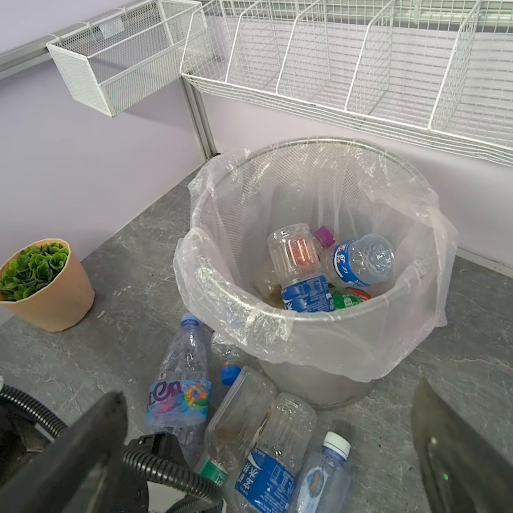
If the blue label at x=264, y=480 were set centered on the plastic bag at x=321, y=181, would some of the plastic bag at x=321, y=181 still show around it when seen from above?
Yes
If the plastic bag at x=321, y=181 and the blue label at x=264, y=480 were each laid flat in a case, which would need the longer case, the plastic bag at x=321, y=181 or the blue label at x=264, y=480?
The plastic bag
